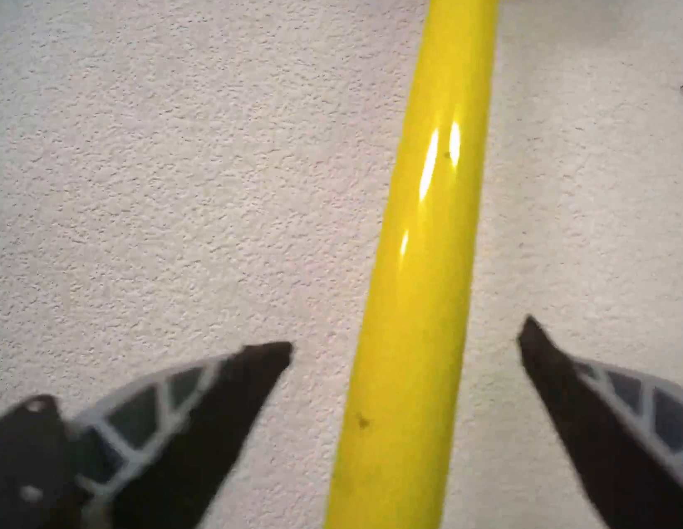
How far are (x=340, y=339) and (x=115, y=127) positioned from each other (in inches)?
6.10

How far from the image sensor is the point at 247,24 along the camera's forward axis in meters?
0.210

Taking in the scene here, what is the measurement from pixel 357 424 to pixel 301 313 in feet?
0.352

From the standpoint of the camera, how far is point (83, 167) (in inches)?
7.90

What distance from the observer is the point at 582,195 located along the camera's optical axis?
20.9 centimetres

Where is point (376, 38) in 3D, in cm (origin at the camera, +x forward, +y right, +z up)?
(21.2, 1.7, 12.5)

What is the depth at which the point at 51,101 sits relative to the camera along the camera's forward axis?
7.99 inches

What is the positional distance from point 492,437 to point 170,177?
20.6 centimetres

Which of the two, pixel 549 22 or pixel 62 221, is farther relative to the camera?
pixel 549 22

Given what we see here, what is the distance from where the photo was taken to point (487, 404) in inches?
7.78

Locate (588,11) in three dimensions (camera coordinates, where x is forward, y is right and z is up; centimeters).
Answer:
(22.1, 15.8, 16.6)

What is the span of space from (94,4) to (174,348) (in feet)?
0.642

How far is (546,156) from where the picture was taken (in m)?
0.210

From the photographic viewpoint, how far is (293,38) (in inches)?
8.29

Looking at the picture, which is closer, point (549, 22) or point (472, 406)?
point (472, 406)

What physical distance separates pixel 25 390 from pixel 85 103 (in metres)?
0.146

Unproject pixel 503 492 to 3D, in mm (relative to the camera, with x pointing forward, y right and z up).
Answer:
(194, 80, -118)

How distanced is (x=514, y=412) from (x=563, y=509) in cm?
6.4

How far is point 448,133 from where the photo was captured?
0.105 metres

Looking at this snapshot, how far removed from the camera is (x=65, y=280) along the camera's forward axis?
0.196m
